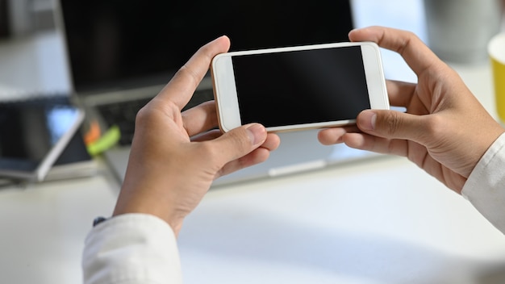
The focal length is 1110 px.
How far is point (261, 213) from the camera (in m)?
0.964
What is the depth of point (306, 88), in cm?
89.9
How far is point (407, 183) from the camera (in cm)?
99.0
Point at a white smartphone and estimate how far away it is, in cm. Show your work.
Position in the image: (298, 85)
Opposite edges: (214, 92), (383, 79)
Size in the image = sqrt((383 - 214)^2 + (92 - 79)^2) = 169 px
Physical size ≈ 13.6 cm
Distance from the camera = focal length * physical size / size in the image = 1110 * 13.6 / 169 = 89.3 cm
